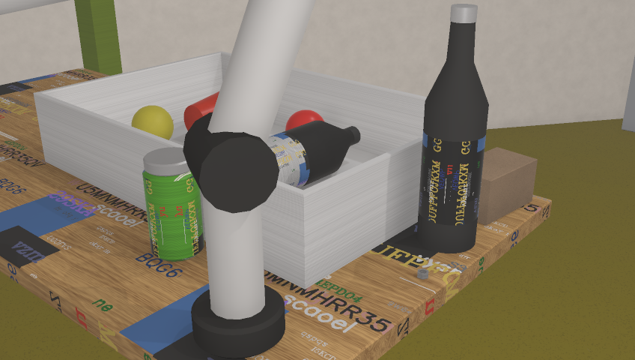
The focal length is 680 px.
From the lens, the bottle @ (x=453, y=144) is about 2.6 ft away.
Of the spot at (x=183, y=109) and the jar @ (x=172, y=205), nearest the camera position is the jar @ (x=172, y=205).
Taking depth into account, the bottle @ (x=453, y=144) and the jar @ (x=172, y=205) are 1.1 ft apart.
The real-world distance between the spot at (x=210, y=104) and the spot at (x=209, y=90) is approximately 0.6 ft.
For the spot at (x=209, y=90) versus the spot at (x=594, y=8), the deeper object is the spot at (x=594, y=8).
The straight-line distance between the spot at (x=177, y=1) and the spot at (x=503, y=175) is 8.5 ft.
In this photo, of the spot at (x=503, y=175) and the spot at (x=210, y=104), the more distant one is the spot at (x=210, y=104).
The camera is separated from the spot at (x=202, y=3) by 10.6 ft.
